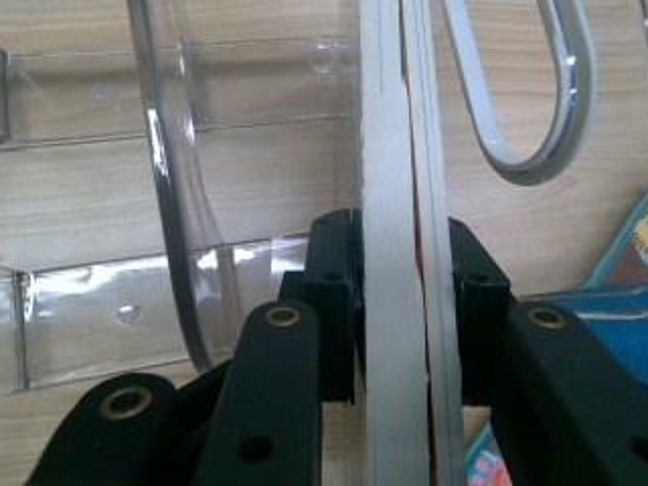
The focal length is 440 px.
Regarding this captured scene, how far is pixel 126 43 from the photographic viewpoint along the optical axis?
20.7 cm

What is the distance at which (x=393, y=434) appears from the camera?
0.072 metres

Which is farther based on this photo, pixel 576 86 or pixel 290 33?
pixel 290 33

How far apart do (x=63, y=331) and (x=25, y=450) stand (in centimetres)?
4.7

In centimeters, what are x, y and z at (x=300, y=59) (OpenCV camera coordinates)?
(-1.1, -9.1, 21.7)

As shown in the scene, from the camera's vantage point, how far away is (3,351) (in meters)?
0.179

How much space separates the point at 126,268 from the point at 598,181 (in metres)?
0.239

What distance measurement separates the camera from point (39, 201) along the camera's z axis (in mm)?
190

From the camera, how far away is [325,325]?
80mm

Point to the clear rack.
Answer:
(167, 203)

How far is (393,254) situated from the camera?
0.267ft

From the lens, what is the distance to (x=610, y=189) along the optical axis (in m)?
0.229

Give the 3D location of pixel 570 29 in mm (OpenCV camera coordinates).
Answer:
(47, -41, 82)

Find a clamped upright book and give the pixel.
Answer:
(399, 254)

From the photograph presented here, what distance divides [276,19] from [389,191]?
0.564 feet

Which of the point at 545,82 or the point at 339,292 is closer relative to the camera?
the point at 339,292

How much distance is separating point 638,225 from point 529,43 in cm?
11.4

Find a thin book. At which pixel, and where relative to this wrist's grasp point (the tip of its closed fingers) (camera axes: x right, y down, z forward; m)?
[399,203], offset (0.000, -0.014, -0.027)

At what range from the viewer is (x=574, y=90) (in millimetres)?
82

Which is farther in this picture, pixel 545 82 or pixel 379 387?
pixel 545 82
